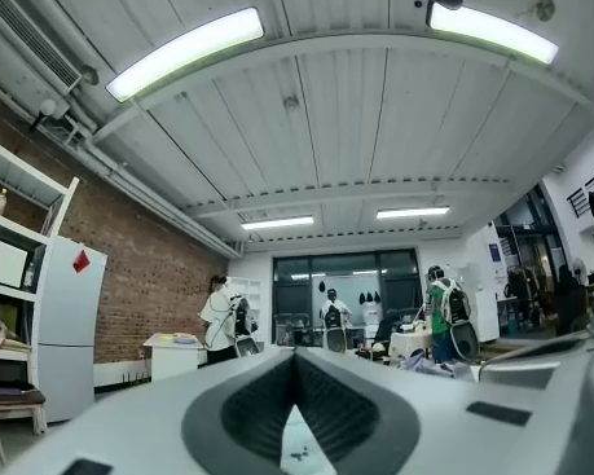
which one closer to camera, the surface at (167,297) or the surface at (229,247)?
=> Going with the surface at (167,297).
Would the surface at (361,78) be more than 3m from the camera in this shot? Return a boolean.
=> false
Does the surface at (322,281) or the surface at (139,124) sit farther from the camera?
=> The surface at (322,281), by depth.
Which of these two is further from the camera: the surface at (307,124), the surface at (404,263)?
=> The surface at (404,263), I'd say.
